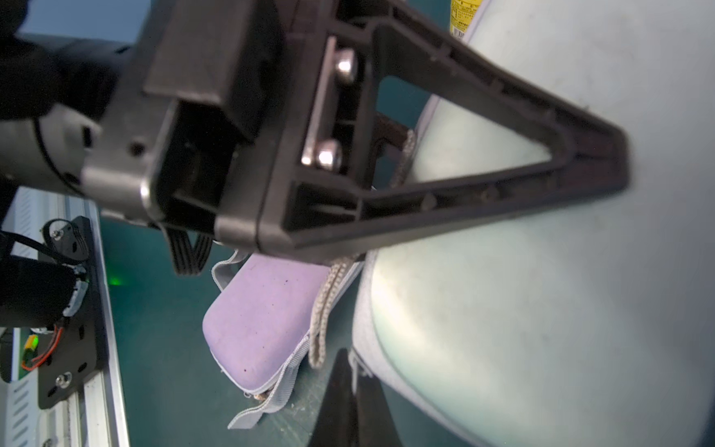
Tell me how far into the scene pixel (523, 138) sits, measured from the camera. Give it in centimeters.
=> 8.3
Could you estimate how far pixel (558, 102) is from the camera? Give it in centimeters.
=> 7.7
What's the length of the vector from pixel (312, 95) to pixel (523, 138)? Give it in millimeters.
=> 62
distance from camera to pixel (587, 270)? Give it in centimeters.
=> 7.6
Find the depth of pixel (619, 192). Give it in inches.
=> 3.1
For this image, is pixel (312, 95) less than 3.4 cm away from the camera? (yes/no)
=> no
